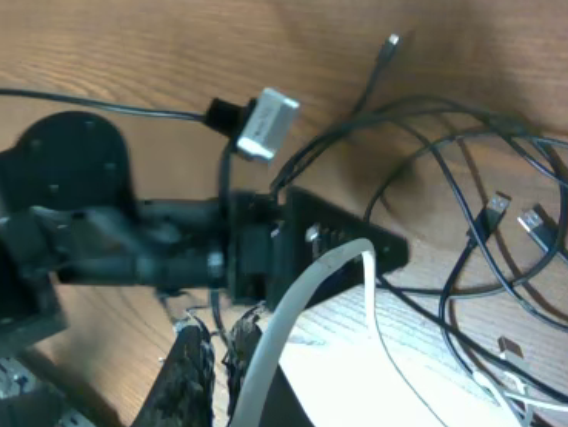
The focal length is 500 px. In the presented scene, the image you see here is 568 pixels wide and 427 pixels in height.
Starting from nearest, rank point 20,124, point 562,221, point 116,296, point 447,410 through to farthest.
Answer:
point 562,221, point 447,410, point 116,296, point 20,124

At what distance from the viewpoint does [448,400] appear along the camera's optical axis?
1.402 ft

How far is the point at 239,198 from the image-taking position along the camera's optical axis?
279 millimetres

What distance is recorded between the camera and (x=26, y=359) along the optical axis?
0.684 metres

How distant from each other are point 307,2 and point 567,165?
27.9cm

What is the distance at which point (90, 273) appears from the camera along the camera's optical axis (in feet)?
0.917

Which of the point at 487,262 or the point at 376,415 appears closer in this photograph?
the point at 487,262

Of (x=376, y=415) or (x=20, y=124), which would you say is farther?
(x=20, y=124)

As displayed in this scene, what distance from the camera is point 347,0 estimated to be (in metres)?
0.486

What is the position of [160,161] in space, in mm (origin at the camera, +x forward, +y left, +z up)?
(590, 150, 63)

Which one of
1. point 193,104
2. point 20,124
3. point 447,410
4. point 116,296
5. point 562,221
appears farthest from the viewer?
point 20,124

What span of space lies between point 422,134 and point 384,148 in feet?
0.113

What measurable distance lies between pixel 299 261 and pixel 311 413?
0.896 feet

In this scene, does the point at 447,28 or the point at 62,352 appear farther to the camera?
the point at 62,352

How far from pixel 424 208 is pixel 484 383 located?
0.142 meters

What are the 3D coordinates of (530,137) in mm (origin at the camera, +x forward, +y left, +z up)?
(407, -185, 58)

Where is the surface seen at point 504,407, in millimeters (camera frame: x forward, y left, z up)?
(410, -163, -146)

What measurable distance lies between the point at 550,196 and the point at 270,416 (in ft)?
1.285

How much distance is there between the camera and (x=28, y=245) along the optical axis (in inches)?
9.09

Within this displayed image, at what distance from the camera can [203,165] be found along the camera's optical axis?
0.558 meters

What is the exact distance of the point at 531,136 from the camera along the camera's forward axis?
15.97 inches

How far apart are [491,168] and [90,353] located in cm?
51.7

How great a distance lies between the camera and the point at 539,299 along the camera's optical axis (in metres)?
0.402
